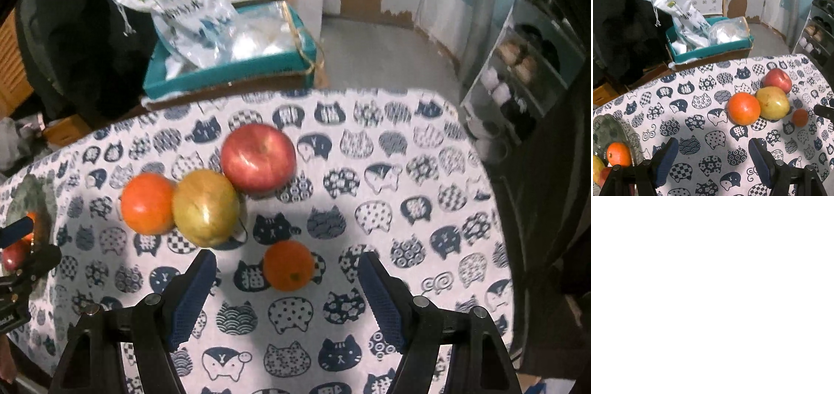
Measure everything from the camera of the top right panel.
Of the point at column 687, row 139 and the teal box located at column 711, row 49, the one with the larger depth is the teal box located at column 711, row 49.
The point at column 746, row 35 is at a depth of 43 centimetres.
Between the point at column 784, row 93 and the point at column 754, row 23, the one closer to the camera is the point at column 784, row 93.
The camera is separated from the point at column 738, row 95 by 21 centimetres.
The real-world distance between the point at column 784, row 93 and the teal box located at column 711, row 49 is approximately 30 centimetres.
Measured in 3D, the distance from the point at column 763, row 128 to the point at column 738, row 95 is 10 centimetres.
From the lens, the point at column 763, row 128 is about 23 centimetres away.
